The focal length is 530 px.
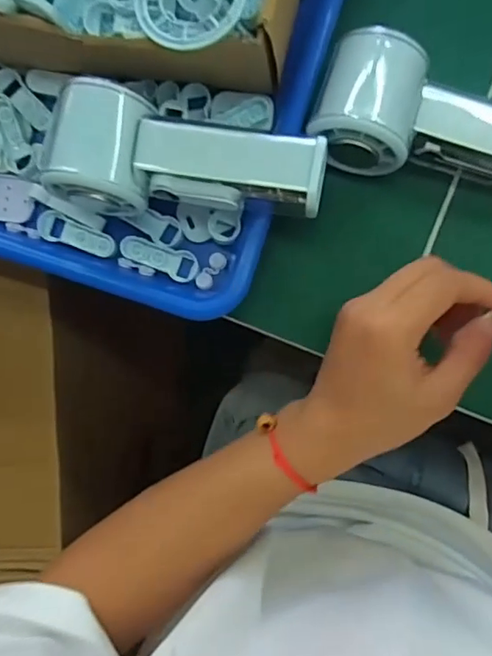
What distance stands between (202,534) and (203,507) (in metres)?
0.015

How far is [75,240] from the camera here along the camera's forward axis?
0.342 metres

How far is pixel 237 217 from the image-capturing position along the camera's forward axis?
325 mm

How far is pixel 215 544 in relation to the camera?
297 mm

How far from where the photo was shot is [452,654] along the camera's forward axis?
0.782 feet

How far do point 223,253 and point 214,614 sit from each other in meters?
0.204

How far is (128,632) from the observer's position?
10.84 inches

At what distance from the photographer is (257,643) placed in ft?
0.787

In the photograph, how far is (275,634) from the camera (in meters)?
0.246

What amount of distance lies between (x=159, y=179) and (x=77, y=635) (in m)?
0.239

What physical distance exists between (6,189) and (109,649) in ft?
0.917

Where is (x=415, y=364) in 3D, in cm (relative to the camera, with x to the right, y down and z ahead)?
(8.1, 1.8, 24.9)

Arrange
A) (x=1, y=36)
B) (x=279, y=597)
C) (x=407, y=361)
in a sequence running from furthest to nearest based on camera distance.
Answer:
(x=1, y=36), (x=279, y=597), (x=407, y=361)

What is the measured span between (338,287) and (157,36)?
0.180 meters

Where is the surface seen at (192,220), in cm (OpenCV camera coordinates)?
(-3.4, -6.7, 33.7)

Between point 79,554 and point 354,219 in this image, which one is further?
point 354,219

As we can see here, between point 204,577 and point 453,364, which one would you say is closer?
point 453,364

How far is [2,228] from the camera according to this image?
34.6cm

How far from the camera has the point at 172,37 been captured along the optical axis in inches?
10.68

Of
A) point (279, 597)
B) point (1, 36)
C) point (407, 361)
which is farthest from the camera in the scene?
point (1, 36)

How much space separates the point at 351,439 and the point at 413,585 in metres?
0.094

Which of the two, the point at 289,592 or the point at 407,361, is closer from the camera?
the point at 407,361

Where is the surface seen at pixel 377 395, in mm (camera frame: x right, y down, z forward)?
(64, 33, 251)
